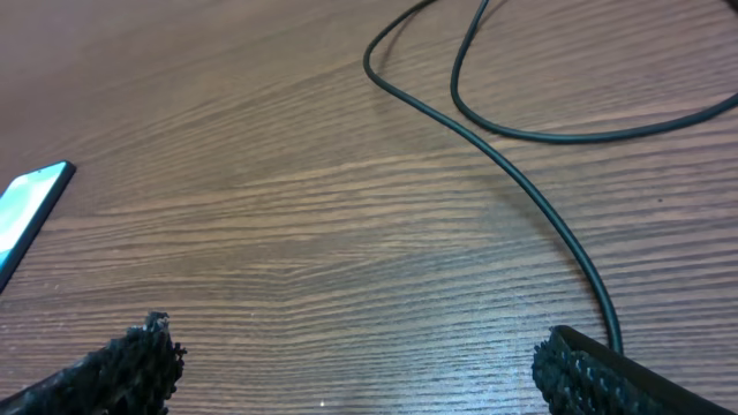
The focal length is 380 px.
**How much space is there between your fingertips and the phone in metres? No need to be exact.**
The phone lies roughly 0.40 m from the fingertips.

